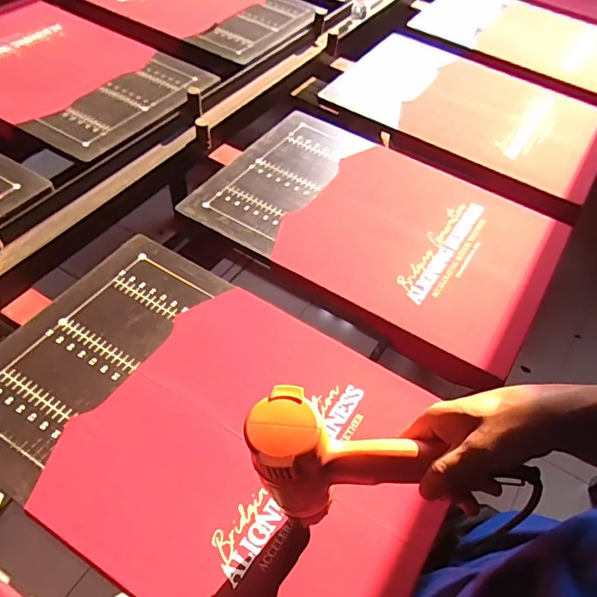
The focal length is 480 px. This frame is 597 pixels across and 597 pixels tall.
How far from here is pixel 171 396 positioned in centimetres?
60.9

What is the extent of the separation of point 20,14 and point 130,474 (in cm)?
133.5

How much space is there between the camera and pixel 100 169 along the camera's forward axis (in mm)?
930

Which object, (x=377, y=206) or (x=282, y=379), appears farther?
(x=377, y=206)

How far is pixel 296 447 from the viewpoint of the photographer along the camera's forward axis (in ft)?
1.128

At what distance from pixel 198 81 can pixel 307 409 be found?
1.025m

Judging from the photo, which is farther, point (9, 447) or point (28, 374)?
point (28, 374)

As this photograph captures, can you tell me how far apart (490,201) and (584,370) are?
1482mm

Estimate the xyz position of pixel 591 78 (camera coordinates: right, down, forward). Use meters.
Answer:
(0.989, -0.730, 1.729)

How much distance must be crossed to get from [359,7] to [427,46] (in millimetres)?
219

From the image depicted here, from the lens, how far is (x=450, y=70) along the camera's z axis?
1.357 meters

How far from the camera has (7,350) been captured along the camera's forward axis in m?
0.653

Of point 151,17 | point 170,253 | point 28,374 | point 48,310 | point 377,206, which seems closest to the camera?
point 28,374

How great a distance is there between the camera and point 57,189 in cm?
88.2

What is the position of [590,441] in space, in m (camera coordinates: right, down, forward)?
(0.215, 0.106, 0.345)

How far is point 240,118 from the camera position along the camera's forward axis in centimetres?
124.4

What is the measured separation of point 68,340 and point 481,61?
4.305 ft

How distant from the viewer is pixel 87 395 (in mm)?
608

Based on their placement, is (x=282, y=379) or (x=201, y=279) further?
(x=201, y=279)

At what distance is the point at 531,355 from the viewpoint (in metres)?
2.033

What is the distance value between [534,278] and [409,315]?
24.0 centimetres

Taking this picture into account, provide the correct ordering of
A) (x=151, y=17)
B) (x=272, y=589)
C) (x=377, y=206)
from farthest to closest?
(x=151, y=17), (x=377, y=206), (x=272, y=589)

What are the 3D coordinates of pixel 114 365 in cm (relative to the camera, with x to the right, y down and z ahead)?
(-24.8, 9.3, 64.0)
